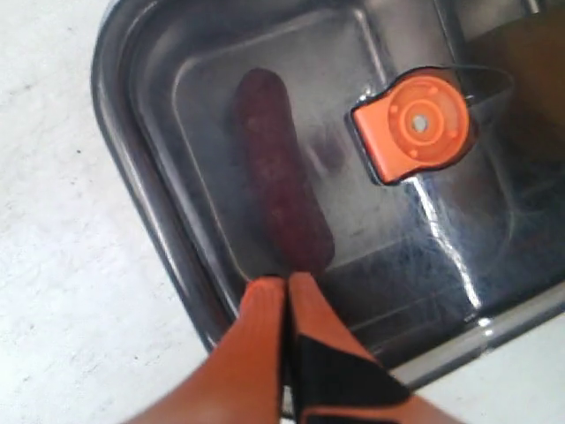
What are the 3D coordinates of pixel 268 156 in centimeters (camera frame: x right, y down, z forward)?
(-0.6, -1.6, 20.0)

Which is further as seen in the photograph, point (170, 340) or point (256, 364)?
point (170, 340)

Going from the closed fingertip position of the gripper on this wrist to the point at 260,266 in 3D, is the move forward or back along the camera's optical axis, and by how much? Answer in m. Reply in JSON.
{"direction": "forward", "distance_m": 0.080}

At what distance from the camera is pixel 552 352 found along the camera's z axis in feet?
0.760

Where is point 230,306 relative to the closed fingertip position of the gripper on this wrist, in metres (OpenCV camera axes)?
(-0.018, 0.004, 0.018)

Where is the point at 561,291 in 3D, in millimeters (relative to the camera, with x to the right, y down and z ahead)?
(95, 33, 148)

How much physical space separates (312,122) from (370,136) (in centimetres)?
7.2

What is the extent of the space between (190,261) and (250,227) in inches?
2.63

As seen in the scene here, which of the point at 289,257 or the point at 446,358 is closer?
the point at 446,358

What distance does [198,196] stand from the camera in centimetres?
19.5

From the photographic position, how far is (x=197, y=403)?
0.063 m

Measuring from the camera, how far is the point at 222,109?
20.0 centimetres

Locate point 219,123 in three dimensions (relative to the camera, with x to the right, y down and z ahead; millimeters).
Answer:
(-28, -32, 200)

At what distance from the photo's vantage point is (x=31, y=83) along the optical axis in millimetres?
197

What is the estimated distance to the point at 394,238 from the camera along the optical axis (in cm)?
21.1

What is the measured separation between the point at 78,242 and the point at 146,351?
0.059 meters

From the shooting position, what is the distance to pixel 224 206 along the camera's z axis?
0.653ft

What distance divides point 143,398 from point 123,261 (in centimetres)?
6.5

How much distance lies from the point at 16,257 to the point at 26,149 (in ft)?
0.159

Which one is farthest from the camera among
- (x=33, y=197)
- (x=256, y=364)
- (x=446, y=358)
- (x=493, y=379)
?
(x=493, y=379)

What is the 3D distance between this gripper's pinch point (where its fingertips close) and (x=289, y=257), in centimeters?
8.2

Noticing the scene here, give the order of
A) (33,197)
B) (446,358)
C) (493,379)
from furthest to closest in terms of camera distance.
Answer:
(493,379) → (33,197) → (446,358)

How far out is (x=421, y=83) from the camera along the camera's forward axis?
14.4cm

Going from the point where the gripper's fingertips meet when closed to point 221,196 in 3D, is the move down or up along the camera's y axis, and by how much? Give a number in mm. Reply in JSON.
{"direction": "up", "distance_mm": 30}

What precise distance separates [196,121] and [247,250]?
6.3cm

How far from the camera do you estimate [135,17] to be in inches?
5.42

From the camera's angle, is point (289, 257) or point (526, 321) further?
point (289, 257)
